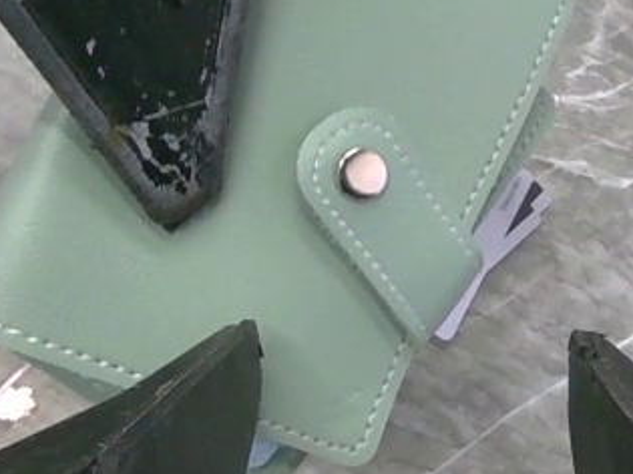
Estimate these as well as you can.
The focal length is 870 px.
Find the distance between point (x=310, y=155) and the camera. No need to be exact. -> 6 inches
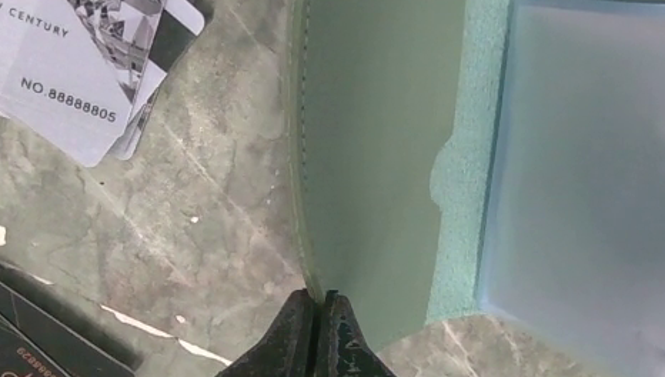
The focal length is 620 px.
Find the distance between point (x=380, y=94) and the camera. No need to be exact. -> 6 inches
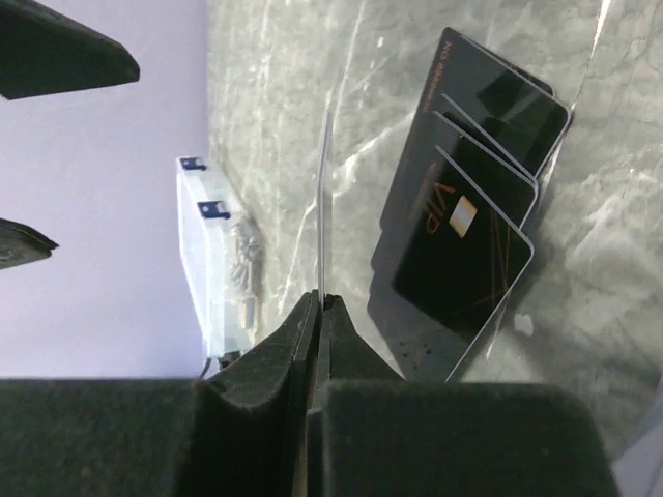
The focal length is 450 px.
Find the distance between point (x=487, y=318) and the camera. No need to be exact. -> 5 inches
